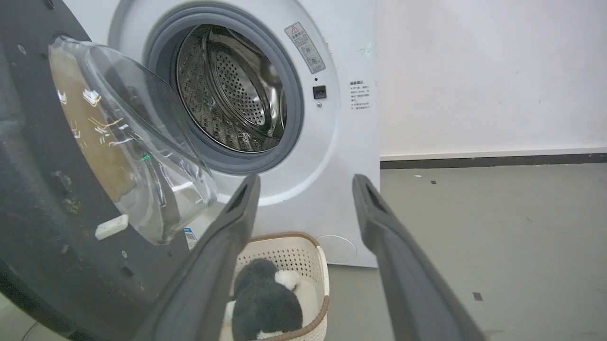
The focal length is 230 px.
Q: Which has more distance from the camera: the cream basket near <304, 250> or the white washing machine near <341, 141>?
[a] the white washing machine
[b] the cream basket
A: b
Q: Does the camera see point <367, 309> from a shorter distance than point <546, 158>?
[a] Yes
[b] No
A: a
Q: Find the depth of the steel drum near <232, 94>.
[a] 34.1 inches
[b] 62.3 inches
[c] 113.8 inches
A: a
